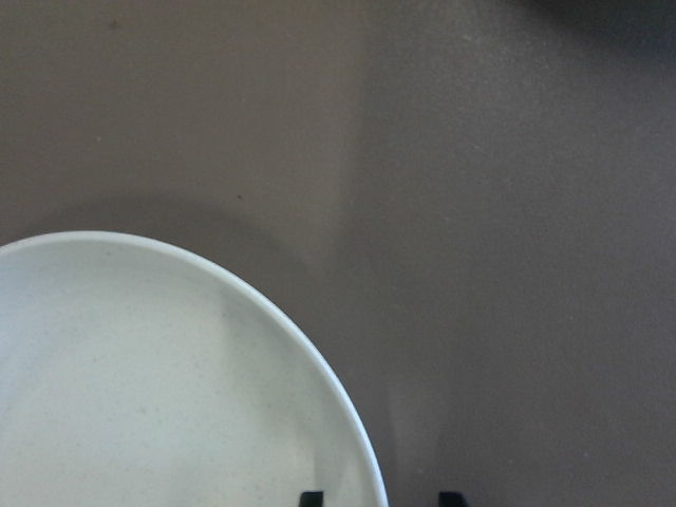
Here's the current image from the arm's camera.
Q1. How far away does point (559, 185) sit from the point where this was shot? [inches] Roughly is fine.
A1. Approx. 6 in

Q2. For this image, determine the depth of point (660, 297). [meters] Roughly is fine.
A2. Approx. 0.15 m

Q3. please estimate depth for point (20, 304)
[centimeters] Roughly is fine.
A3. Approx. 18 cm

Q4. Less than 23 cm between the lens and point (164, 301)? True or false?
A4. True

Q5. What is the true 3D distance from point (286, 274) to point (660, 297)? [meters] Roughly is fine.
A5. Approx. 0.12 m

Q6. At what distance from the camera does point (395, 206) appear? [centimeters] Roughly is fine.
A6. Approx. 16 cm

